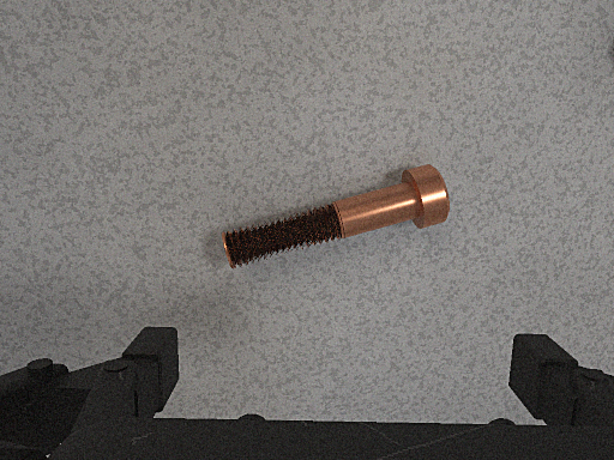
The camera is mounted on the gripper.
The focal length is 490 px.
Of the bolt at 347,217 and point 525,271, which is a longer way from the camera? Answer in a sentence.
Point 525,271 is farther.
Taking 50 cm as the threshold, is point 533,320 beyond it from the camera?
No
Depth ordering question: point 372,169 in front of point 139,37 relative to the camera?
No
